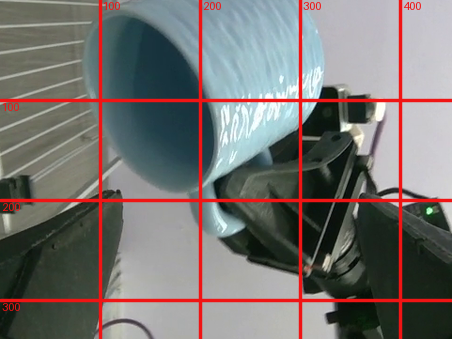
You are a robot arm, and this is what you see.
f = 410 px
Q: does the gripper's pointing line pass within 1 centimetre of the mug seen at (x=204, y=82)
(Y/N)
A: N.
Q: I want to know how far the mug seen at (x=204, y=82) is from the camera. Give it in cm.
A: 16.1
